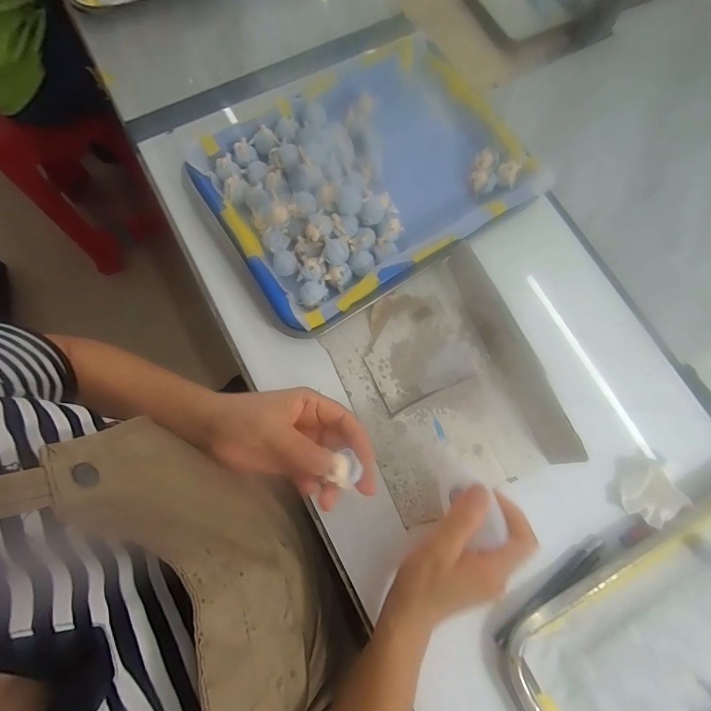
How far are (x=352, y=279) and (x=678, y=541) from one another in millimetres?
398

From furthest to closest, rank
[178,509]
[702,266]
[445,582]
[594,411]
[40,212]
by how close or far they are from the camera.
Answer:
[40,212] → [702,266] → [594,411] → [445,582] → [178,509]

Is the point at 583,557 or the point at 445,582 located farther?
the point at 583,557

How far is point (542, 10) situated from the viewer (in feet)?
1.612

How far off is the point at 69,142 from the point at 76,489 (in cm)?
128.8

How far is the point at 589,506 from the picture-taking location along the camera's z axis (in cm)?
36.0

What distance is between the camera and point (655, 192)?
43.7 centimetres

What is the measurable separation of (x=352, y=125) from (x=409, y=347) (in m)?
0.266

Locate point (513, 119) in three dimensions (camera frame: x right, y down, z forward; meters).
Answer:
(0.190, -0.283, 0.437)

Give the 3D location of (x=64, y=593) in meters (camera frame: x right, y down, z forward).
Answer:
(-0.136, 0.111, 0.170)

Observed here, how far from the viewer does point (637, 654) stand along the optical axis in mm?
329

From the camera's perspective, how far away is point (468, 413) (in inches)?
14.60

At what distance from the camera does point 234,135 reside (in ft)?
1.346

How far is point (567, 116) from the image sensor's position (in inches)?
17.22

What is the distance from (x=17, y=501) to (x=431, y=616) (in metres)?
0.278

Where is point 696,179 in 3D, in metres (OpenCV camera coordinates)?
(0.411, -0.212, 0.439)

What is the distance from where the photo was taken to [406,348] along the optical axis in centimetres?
38.5

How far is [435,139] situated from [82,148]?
1158 mm

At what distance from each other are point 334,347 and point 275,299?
0.267 feet

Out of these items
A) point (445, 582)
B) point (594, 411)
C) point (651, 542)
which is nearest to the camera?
point (445, 582)

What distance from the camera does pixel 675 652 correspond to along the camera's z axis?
331mm

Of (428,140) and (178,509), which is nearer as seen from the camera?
(178,509)

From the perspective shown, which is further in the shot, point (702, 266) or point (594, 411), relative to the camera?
point (702, 266)
